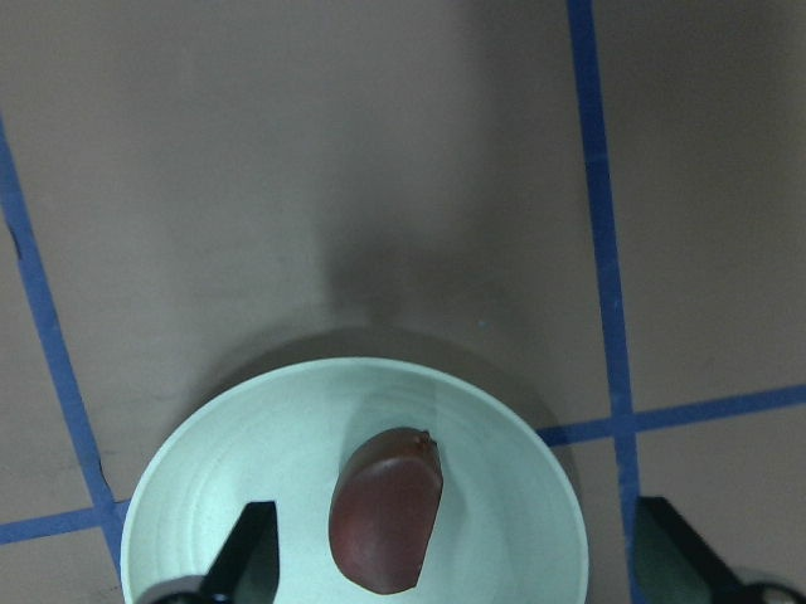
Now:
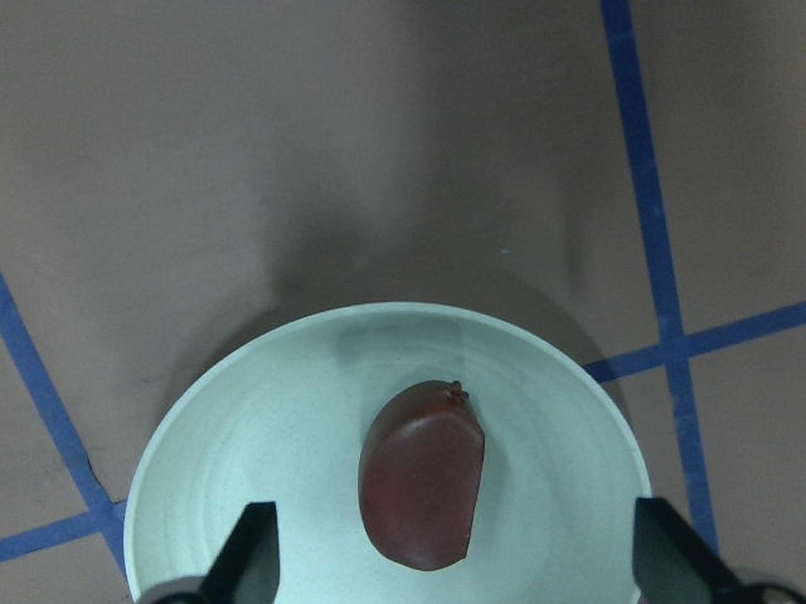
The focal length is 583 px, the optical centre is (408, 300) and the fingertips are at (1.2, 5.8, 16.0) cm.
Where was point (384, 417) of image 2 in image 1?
[360, 454]
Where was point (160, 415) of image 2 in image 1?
[169, 430]
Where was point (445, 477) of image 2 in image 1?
[405, 512]
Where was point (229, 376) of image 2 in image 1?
[232, 404]
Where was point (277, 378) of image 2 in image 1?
[273, 410]
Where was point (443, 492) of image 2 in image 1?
[402, 526]
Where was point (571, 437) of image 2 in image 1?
[522, 491]
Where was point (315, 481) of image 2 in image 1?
[294, 503]
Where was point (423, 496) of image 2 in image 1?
[384, 527]
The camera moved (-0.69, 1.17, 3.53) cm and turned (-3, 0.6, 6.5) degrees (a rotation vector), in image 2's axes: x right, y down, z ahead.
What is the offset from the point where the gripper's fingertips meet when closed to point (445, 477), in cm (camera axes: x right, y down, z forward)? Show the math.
In image 1: (405, 512)
Lens distortion: small
Without the rotation = (405, 512) rotated by (3, -0.6, -6.5) degrees = (421, 477)
Disparity in x = 421 - 445 = -24 px
Pixels from centre = 421 - 408 = 13 px
Depth = (focal length * move right - pixels from centre * move ahead) / disparity = (583 * (-0.69) - 13 * 3.53) / (-24) = (-402.27 - 45.89) / (-24) = -448.16 / (-24) = 18.7 cm
Right of the camera = (x - centre x) * depth / focal length = (445 - 408) * 18.7 / 583 = 1.2 cm
Down from the camera = (y - centre y) * depth / focal length = (477 - 300) * 18.7 / 583 = 5.7 cm
Offset = (right, down, depth) - fingertips = (1.2, 5.7, 18.7) - (1.2, 5.8, 16.0) = (0.0, -0.1, 2.7) cm
Is that point where the fingertips would close? no
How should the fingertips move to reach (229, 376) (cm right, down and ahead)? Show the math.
In image 1: (232, 404)
Lens distortion: small
Without the rotation = (232, 404) rotated by (3, -0.6, -6.5) degrees = (238, 393)
Disparity in y = 393 - 376 = 17 px
Pixels from centre = 393 - 300 = 93 px
Depth = (focal length * move down - pixels from centre * move ahead) / disparity = (583 * 1.17 - 93 * 3.53) / 17 = (682.11 - 328.29) / 17 = 353.82 / 17 = 20.8 cm
Right of the camera = (x - centre x) * depth / focal length = (229 - 408) * 20.8 / 583 = -6.4 cm
Down from the camera = (y - centre y) * depth / focal length = (376 - 300) * 20.8 / 583 = 2.7 cm
Offset = (right, down, depth) - fingertips = (-6.4, 2.7, 20.8) - (1.2, 5.8, 16.0) = (-7.6, -3.1, 4.8) cm
Is that point where the fingertips would close? no
